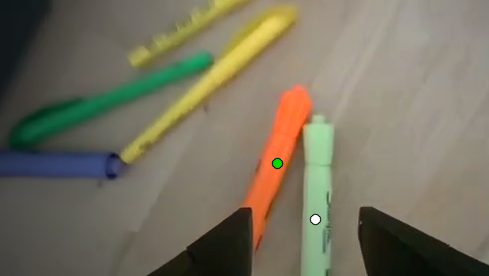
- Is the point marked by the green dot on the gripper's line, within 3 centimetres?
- Yes.
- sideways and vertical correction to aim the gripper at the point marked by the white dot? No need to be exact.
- 1 centimetre right and 4 centimetres down.
